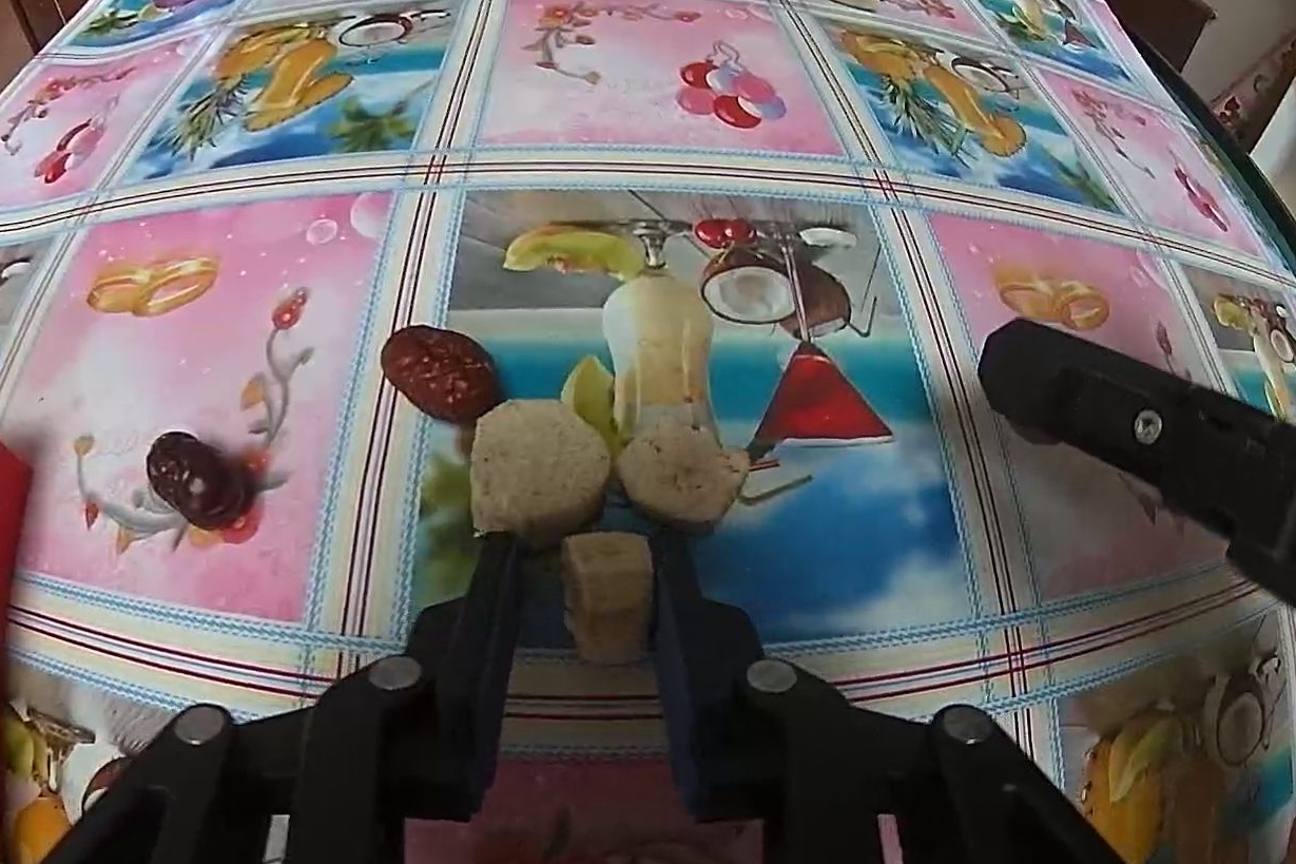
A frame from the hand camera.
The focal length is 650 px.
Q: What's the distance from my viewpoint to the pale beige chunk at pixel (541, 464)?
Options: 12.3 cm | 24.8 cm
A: 12.3 cm
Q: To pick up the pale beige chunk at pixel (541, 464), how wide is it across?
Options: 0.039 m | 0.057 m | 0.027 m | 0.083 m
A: 0.027 m
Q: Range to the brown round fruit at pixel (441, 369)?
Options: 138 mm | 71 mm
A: 138 mm
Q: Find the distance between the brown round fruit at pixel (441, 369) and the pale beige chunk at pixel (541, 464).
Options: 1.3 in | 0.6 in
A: 1.3 in
